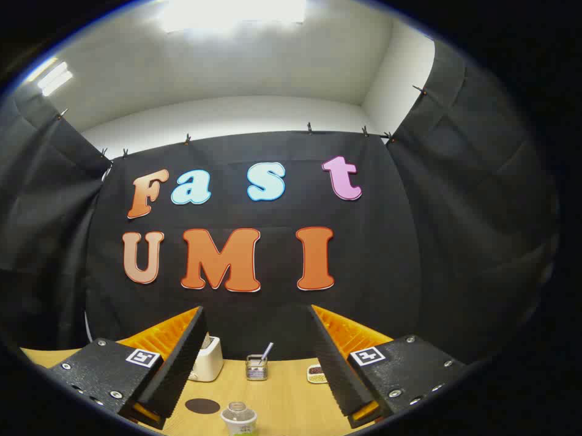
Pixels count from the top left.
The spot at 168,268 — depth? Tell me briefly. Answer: 70.3cm or so.
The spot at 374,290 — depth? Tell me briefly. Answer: 72.4cm or so.
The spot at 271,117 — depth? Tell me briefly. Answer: 150.0cm or so.
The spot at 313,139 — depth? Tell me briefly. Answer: 97.9cm or so.
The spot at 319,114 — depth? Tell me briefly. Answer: 161.0cm or so.
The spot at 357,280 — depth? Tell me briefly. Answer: 73.6cm or so.
